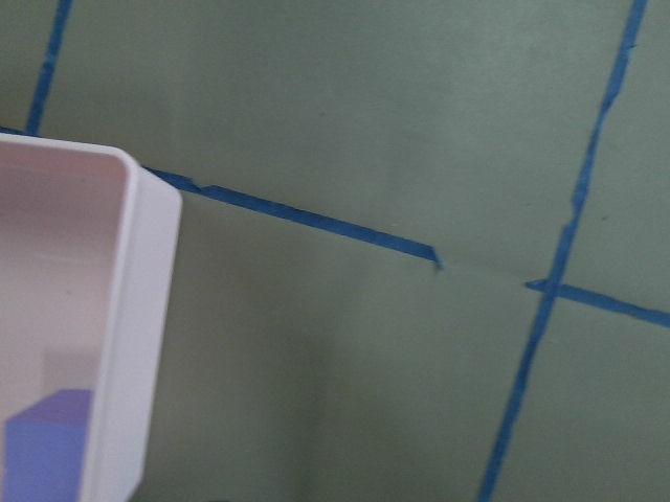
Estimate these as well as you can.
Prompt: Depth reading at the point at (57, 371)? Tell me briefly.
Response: Estimated at 357 mm.

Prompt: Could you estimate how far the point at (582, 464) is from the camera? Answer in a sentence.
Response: The point at (582, 464) sits about 351 mm away.

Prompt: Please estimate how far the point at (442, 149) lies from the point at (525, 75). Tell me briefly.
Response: Straight line: 79 mm.

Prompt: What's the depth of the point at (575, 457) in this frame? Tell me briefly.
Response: Somewhere near 351 mm.

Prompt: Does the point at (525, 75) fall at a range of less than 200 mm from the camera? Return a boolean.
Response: False

